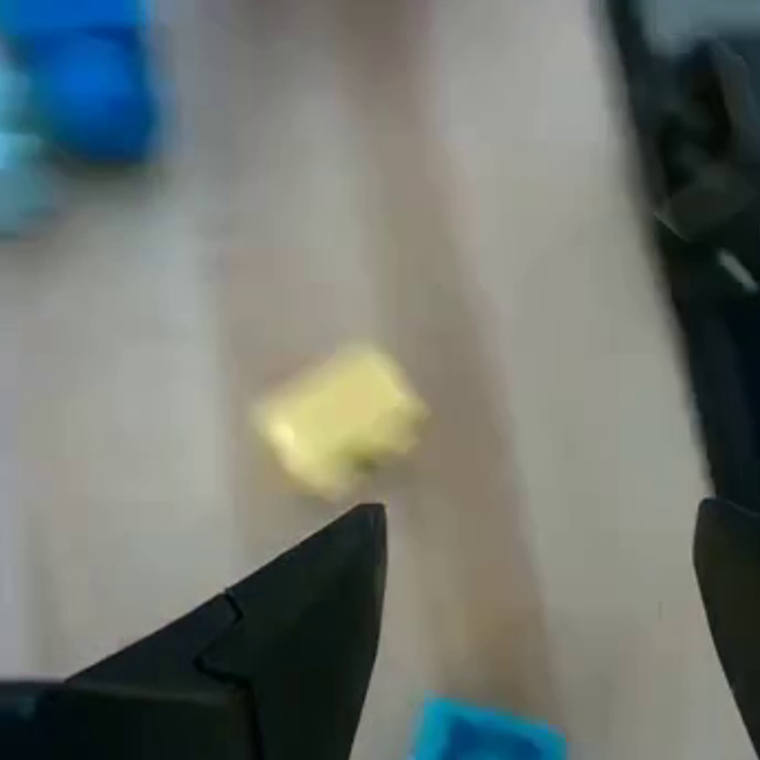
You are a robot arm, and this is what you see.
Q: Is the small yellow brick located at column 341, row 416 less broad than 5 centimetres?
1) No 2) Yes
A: 2
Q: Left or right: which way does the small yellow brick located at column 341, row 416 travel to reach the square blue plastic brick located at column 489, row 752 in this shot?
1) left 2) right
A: 2
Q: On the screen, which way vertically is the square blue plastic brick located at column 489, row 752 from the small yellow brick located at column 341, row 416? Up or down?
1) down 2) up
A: 1
